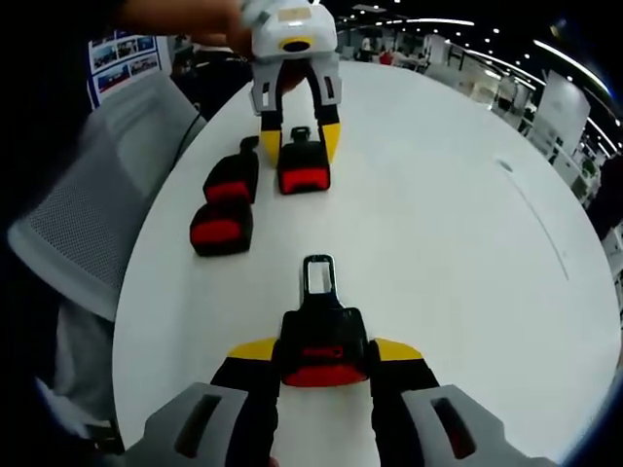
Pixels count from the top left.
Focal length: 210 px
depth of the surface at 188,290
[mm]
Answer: Around 149 millimetres.
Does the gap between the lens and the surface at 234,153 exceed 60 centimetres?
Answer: No.
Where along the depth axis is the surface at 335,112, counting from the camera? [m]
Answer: Around 0.198 metres.
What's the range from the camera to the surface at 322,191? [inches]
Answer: Around 8.3 inches.
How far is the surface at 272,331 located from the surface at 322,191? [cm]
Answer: Around 14.3 centimetres.
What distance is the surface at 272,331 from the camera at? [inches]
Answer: Around 5.2 inches.
